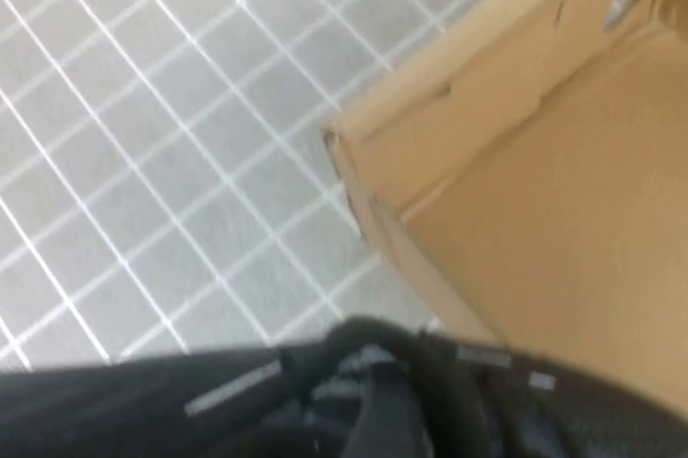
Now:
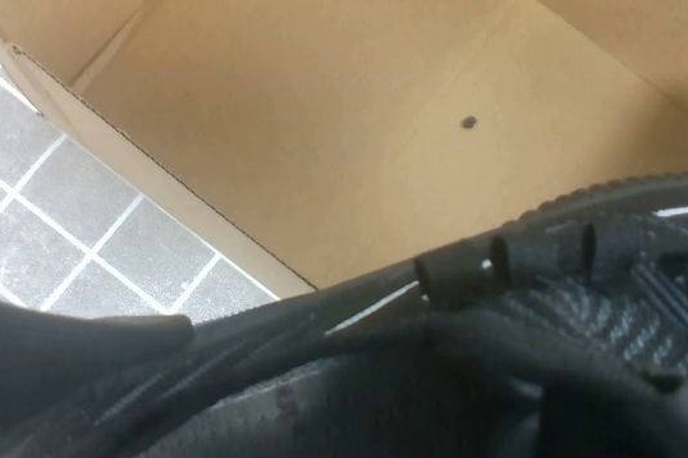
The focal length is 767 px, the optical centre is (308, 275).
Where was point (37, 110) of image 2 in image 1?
[362, 235]
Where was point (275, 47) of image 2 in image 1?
[591, 211]
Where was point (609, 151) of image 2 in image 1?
out of view
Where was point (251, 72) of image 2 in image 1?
[562, 230]
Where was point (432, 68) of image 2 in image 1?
out of view
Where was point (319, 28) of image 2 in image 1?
[640, 199]
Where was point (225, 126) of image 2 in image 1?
[527, 275]
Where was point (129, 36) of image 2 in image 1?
[454, 181]
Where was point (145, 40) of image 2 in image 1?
[467, 186]
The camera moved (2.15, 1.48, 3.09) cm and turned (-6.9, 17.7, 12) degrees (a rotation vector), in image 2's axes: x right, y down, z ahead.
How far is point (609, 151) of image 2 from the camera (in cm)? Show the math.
Match in image 1: out of view, so can't triangulate
Estimated depth ≈ 39.4 cm
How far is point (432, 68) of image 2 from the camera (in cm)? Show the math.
Match in image 1: out of view, so can't triangulate
Estimated depth ≈ 39.7 cm
